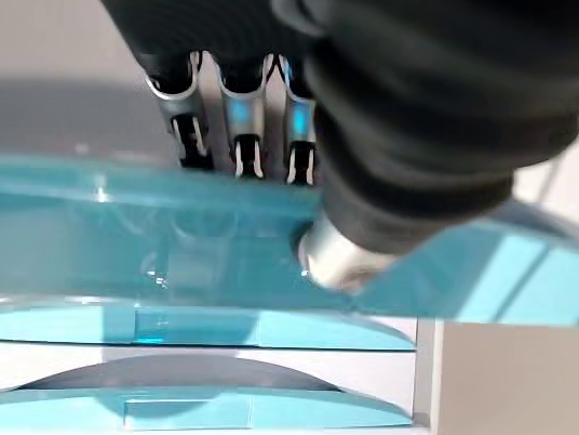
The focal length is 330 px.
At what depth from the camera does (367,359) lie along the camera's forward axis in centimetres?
23.5

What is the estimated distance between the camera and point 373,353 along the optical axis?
236mm

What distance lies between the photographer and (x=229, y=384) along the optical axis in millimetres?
212

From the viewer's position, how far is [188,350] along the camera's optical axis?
0.210 metres

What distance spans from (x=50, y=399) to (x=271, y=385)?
141 millimetres

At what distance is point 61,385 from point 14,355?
3.5 cm

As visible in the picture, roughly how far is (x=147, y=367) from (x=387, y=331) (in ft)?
0.551

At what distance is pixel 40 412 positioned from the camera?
0.625ft

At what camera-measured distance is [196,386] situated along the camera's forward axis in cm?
20.7

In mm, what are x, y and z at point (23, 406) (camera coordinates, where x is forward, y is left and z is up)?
(190, 169, -119)

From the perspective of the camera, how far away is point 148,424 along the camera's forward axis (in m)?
0.201

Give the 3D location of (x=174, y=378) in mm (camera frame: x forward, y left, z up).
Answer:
(206, 76, -106)

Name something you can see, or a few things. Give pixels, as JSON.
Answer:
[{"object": "blue panel", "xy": [89, 241]}]

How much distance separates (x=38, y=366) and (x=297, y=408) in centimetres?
17.1

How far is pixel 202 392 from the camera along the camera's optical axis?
208 millimetres
